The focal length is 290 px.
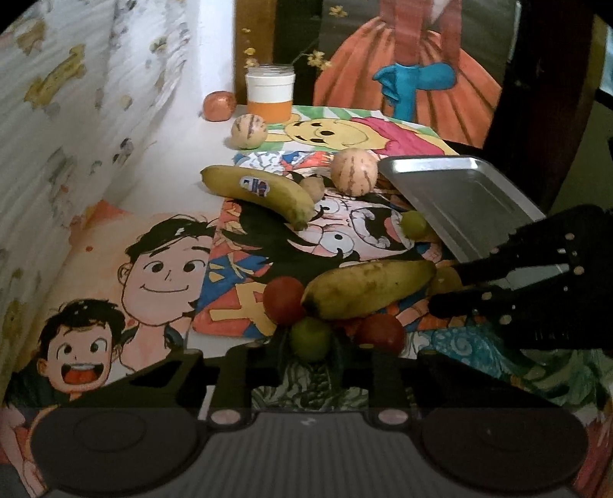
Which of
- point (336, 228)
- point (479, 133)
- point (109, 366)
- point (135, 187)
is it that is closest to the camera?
point (109, 366)

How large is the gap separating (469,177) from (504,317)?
11.53 inches

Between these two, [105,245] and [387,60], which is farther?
[387,60]

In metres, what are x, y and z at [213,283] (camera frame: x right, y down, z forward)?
(-0.067, 0.024, 0.197)

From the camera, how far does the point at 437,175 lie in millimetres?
348

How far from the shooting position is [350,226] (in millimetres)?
263

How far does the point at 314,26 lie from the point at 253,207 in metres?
0.629

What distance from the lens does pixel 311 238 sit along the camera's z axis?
0.244m

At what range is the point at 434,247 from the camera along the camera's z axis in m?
0.250

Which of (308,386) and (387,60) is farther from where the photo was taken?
(387,60)

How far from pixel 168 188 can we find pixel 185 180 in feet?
0.076

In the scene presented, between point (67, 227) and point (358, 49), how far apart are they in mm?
767

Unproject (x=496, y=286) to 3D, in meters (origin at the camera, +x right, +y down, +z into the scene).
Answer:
(0.116, 0.021, 0.145)

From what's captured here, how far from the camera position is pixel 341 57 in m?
0.643

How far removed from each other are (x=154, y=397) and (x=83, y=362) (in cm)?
13.5

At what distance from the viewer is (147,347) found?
153mm

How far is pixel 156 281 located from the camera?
19.5 centimetres

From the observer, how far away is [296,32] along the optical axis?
0.591 meters

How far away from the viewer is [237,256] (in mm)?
220

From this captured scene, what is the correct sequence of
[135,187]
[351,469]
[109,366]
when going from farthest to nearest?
[135,187], [109,366], [351,469]

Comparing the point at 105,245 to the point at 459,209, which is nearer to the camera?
the point at 105,245

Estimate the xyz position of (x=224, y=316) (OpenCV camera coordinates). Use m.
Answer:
(-0.053, 0.043, 0.175)

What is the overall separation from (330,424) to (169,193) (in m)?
0.298
